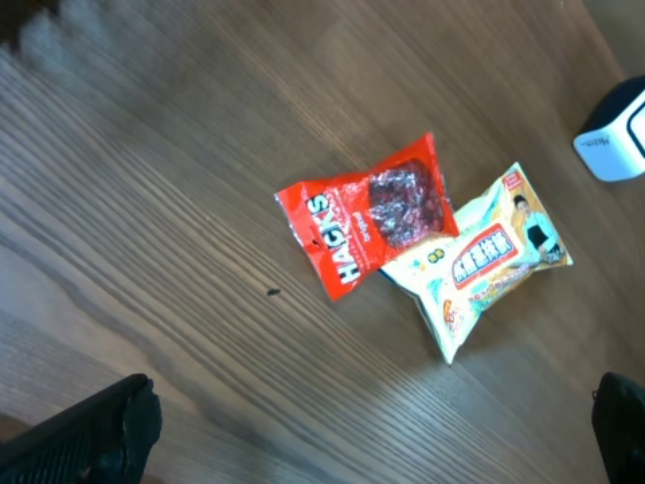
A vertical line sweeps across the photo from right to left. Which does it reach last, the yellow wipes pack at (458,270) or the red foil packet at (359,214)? the red foil packet
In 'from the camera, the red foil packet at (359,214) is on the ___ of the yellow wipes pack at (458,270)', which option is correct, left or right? left
